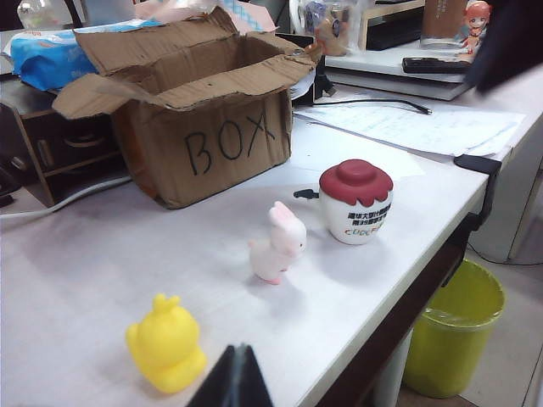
The doll at (278, 246), left or right of the fingertips, and how much?
right 0.007m
How much does the wrist need to advance for the fingertips to be even with the doll at (278, 246)?
0.180m
